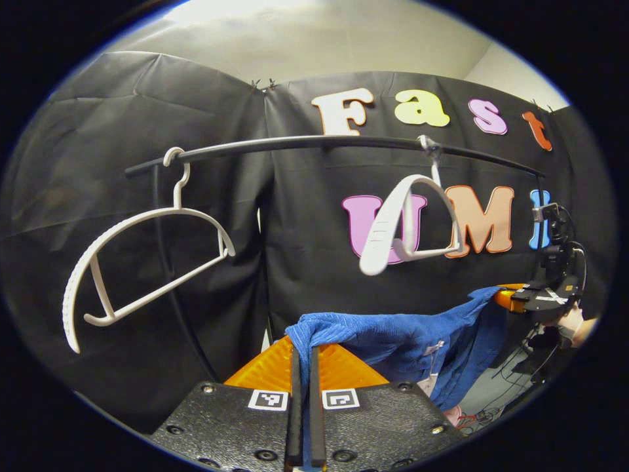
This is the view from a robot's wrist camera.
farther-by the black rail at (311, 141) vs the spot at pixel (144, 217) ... 6.6 centimetres.
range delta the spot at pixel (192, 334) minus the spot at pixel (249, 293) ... -51.7 centimetres.
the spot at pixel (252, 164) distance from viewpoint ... 74.9 centimetres.
